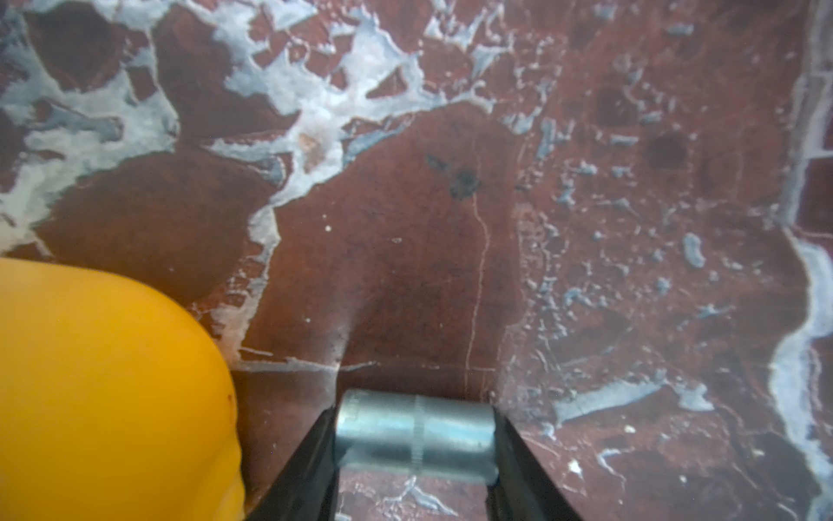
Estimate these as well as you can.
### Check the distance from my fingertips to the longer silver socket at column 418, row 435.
1.2 cm

